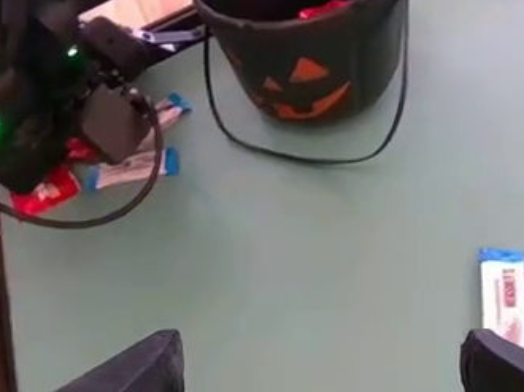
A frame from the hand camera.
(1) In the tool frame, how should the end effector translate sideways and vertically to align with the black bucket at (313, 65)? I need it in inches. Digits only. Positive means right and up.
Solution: 0.5, 2.5
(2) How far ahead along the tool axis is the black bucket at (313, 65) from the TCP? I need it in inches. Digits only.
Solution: 13.0
